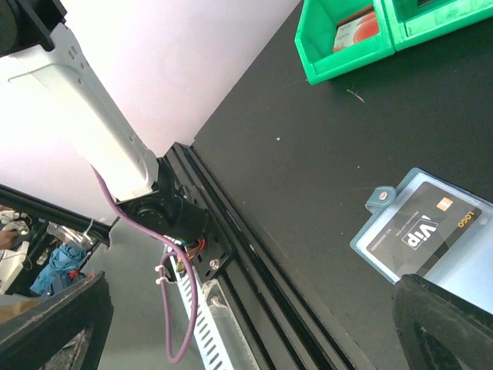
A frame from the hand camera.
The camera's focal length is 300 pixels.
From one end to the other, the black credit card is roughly 3.4 in.
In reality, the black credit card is 2.1 in wide.
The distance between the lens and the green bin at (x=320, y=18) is 18.4 in.
